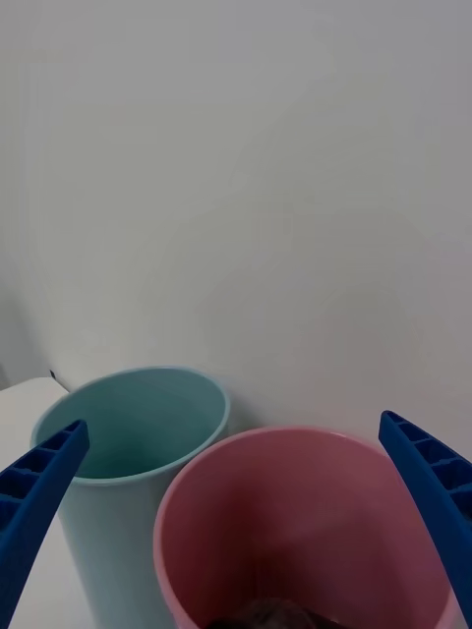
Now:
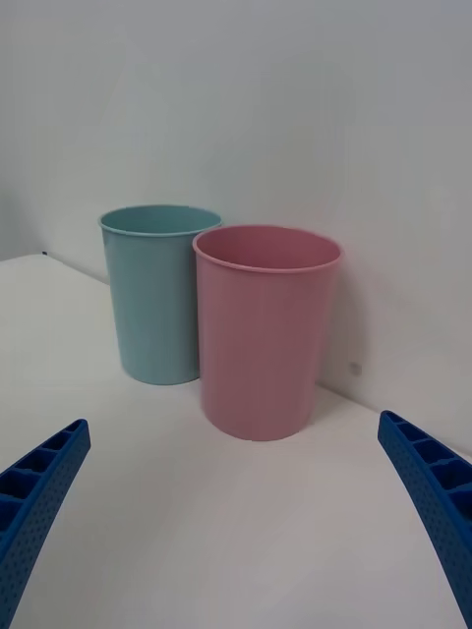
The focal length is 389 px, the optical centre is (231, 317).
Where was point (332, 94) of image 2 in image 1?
[398, 230]
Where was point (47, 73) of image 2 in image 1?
[33, 191]
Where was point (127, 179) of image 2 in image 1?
[117, 314]
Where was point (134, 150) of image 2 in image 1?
[121, 283]
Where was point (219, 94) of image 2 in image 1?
[214, 222]
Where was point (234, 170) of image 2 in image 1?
[244, 327]
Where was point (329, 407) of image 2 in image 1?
out of view
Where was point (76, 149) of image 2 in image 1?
[65, 274]
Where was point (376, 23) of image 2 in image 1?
out of view
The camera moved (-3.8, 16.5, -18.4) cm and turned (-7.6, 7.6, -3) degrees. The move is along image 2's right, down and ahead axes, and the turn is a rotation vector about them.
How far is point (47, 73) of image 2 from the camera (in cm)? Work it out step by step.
Same point in image 1: (33, 191)
Lens distortion: too large to triangulate
Depth by eye ≈ 73.6 cm
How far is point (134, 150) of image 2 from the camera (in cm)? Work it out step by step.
Same point in image 1: (121, 283)
Lens distortion: small
Without the rotation = (121, 283) rotated by (7.6, -7.6, 3) degrees = (63, 219)
Shift in x = 63 − 134 = -71 px
Pixels from centre = 63 − 231 = -168 px
Depth = (focal length × move right − pixels from centre × move ahead) ÷ shift = (389 × (-3.8) − (-168) × (-18.4)) ÷ (-71) = (-1478.2 − 3091.2) ÷ (-71) = -4569.4 ÷ (-71) = 64.4 cm
